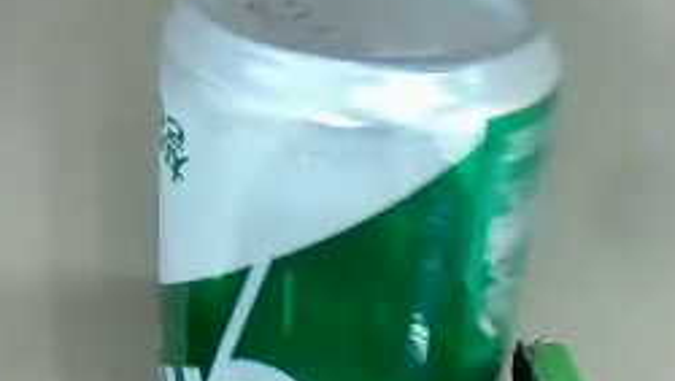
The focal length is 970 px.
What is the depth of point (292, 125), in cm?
10.9
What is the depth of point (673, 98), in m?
0.157
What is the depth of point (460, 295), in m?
0.117
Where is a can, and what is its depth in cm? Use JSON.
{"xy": [357, 85], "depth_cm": 10.7}
